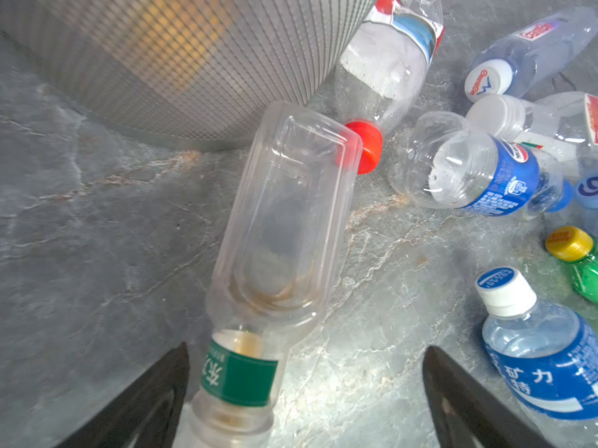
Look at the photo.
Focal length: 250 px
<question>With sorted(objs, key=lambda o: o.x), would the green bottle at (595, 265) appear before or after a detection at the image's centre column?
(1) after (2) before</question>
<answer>(1)</answer>
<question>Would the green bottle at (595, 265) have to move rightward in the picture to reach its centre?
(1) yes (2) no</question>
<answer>(2)</answer>
